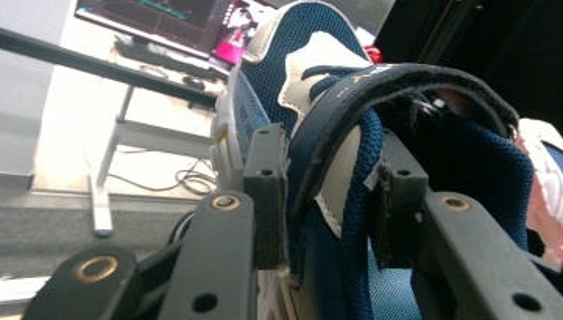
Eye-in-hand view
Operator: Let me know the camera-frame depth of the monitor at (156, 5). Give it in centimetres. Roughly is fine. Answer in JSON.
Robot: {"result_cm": 145}
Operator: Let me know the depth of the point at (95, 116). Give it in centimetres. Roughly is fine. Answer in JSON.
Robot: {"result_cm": 175}
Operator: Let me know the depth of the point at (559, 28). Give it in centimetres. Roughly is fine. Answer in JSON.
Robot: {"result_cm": 115}
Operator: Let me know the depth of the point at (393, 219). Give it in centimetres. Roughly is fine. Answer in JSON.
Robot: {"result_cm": 8}
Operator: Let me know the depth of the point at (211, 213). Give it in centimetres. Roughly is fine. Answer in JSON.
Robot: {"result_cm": 7}
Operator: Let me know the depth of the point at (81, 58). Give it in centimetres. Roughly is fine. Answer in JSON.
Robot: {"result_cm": 88}
